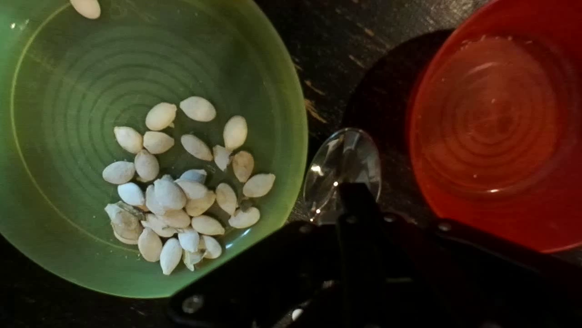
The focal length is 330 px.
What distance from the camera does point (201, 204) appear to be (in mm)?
194

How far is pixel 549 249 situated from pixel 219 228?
16.9cm

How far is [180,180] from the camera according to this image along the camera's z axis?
189 millimetres

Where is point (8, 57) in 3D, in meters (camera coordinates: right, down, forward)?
(-0.151, -0.058, 0.177)

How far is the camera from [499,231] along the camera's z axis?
0.546 ft

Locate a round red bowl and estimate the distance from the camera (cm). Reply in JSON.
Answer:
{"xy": [499, 119], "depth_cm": 18.4}

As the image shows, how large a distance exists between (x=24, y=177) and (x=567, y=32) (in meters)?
0.297

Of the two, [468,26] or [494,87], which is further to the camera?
[494,87]

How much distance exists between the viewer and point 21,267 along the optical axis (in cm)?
21.4

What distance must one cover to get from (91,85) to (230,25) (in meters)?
0.085

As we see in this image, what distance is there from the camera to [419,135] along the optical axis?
187mm

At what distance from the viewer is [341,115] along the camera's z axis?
0.624 ft

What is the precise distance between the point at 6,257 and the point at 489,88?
307 millimetres

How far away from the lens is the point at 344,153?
17.2 centimetres

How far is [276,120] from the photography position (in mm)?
186

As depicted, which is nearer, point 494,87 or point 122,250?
point 494,87

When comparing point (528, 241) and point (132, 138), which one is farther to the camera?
point (132, 138)

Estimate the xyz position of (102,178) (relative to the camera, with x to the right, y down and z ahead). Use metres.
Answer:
(-0.112, 0.007, 0.196)
